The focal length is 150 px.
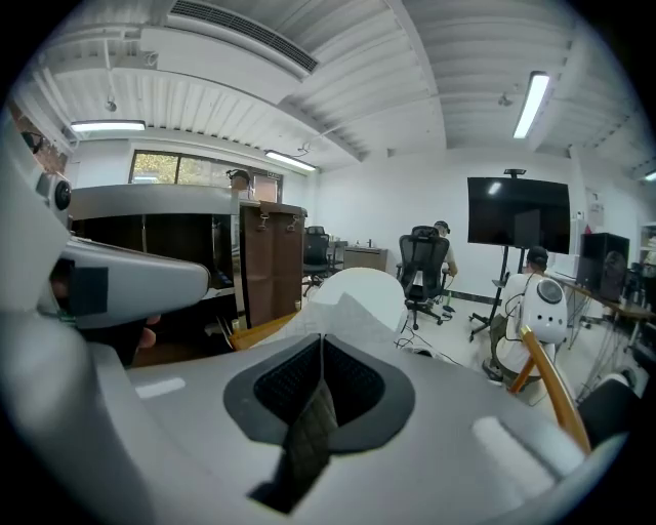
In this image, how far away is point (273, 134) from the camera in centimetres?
239.4

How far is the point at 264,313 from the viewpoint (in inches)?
22.80

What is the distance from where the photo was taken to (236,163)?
2886 mm

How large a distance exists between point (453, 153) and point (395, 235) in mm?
1950

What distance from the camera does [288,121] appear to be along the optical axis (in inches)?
80.16

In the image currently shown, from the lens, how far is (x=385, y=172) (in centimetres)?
286.9

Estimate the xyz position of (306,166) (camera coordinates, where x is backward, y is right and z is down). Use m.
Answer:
(-2.978, -0.387, -1.925)

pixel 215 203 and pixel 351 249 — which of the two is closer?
pixel 215 203

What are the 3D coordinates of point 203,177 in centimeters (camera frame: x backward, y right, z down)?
(-245.3, -248.1, -162.6)

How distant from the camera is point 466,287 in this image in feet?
6.802

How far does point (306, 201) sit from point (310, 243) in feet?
6.396

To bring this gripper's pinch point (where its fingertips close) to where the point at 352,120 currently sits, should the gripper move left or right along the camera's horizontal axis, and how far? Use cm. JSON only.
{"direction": "right", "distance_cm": 39.5}

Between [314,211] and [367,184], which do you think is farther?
[314,211]

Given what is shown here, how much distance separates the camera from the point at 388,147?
267.5 cm

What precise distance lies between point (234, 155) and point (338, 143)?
216.9 cm

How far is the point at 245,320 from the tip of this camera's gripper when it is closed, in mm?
474

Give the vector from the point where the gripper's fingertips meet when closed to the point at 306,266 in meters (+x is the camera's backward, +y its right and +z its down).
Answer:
(-2.431, -0.297, 0.086)

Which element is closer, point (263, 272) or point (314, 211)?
point (263, 272)

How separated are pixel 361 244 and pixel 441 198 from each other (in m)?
1.821

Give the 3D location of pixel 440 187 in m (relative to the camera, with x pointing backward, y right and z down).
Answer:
(-2.254, 2.061, -1.267)

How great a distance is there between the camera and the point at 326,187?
12.634 feet

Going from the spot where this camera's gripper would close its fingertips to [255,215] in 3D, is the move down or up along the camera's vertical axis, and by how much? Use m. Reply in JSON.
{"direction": "up", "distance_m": 0.194}

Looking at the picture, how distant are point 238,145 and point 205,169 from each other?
84.6 centimetres

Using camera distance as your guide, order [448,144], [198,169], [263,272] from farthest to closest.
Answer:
[198,169] > [448,144] > [263,272]

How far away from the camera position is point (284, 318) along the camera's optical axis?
49.8cm

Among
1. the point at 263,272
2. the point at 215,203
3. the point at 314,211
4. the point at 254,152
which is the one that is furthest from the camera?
the point at 314,211

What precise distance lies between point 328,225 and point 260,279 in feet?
11.275
